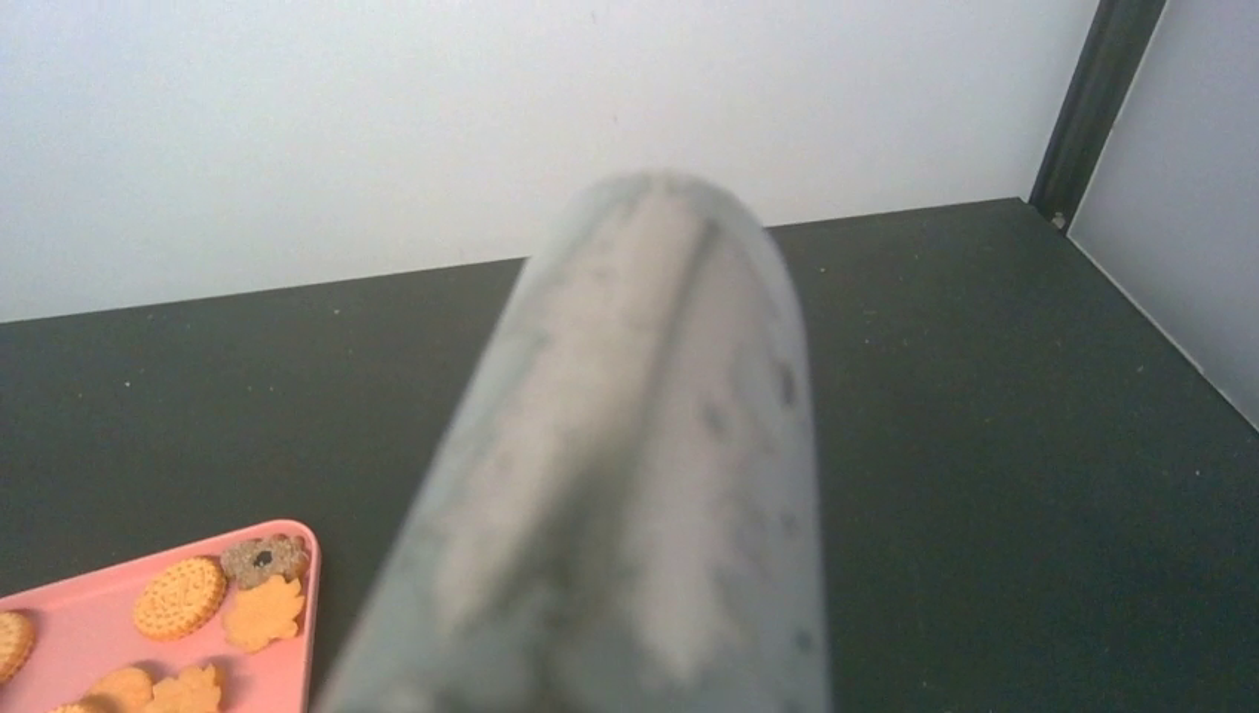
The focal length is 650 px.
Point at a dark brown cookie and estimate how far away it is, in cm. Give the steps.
Pixel: (273, 556)
Opposite edges: (225, 570), (304, 551)
Size in pixels = sqrt((304 - 225)^2 + (570 - 551)^2) = 81 px
True size ≈ 4.7 cm
Depth = focal length * true size / size in pixels = 650 * 4.7 / 81 = 37.7 cm
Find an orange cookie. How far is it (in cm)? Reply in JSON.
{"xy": [177, 605], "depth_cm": 35.6}
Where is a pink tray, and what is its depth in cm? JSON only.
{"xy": [89, 642], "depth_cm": 35.7}
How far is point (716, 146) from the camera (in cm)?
54.8
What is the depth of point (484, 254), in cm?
61.5
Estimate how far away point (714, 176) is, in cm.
56.7
